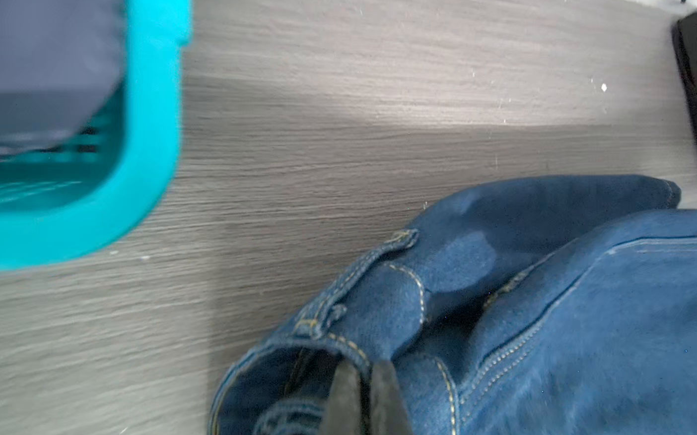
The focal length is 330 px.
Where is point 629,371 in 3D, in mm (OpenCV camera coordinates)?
(197, 100, 234)

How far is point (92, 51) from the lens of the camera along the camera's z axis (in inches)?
5.22

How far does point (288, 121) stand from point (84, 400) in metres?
0.179

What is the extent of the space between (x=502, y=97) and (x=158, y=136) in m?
0.286

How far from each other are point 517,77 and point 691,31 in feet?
0.990

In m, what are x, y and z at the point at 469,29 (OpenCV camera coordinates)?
(0.108, -0.157, 0.283)

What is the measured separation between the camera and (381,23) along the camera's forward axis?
0.252 meters

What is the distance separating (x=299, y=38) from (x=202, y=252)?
149mm

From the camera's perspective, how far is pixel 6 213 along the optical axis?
91 millimetres

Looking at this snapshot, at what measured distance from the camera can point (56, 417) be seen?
0.177m

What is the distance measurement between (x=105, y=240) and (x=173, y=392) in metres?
0.131

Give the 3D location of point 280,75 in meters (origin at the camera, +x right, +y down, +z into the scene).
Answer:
(-0.046, -0.091, 0.223)

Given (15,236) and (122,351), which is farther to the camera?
(122,351)

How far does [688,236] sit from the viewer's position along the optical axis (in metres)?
0.214

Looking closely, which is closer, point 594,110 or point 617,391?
point 617,391

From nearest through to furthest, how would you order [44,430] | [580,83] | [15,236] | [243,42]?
[15,236] → [44,430] → [243,42] → [580,83]

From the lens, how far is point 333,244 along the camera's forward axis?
230 mm

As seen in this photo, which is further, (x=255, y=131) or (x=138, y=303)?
(x=255, y=131)

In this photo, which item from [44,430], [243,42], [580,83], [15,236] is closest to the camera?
[15,236]

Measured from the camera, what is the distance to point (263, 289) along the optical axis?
8.39 inches

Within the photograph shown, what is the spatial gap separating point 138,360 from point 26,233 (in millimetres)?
122

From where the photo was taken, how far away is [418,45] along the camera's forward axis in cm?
26.3

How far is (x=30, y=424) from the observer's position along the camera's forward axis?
17.4cm
